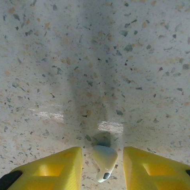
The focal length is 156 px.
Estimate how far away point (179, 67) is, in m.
0.075
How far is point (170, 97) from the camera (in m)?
0.081
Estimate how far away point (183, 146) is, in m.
0.094
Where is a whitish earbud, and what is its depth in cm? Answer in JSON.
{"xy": [106, 158], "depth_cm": 9.1}
